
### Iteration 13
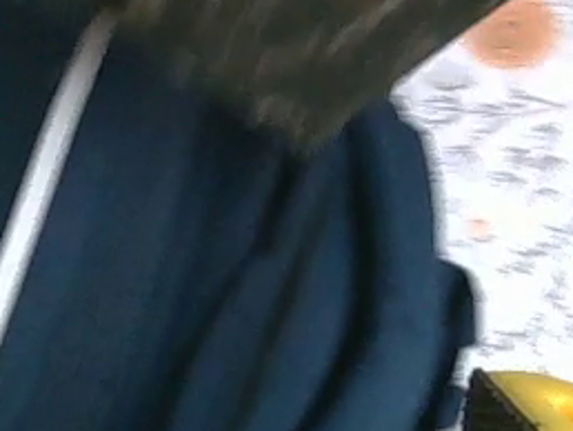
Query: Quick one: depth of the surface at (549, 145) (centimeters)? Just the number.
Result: 37.3
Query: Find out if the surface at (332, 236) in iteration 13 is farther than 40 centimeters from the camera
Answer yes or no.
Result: no
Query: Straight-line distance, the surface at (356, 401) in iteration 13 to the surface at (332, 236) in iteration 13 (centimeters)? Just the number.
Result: 5.4

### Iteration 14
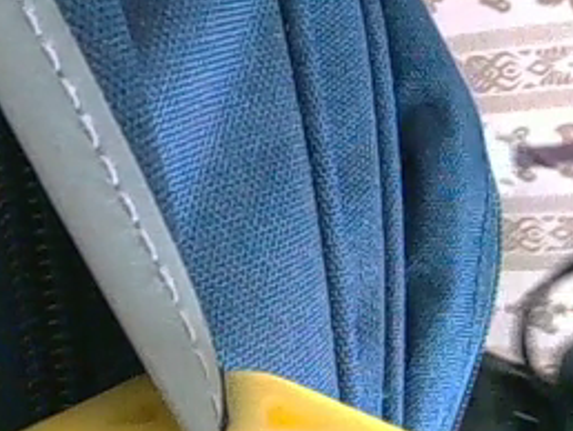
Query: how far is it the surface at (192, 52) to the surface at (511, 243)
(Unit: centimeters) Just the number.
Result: 67.5
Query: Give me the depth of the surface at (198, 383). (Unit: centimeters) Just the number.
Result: 7.6
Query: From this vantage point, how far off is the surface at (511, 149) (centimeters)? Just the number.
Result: 71.6
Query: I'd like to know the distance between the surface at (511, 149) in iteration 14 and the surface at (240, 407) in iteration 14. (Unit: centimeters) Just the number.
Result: 66.5
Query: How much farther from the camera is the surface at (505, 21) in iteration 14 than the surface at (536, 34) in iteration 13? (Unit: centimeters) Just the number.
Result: 27.6
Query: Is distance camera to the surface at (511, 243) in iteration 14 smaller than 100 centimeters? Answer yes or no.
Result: yes
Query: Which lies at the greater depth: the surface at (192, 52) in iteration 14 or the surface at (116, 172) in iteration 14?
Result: surface at (192, 52) in iteration 14
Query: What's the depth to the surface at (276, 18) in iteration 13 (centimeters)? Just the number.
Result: 23.4
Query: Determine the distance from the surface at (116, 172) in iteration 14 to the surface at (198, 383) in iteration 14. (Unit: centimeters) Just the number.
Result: 1.9
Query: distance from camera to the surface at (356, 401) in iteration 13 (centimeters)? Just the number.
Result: 29.2
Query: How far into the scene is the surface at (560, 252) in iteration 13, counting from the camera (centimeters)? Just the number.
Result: 35.5
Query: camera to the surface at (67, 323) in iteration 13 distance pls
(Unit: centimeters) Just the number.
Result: 32.0
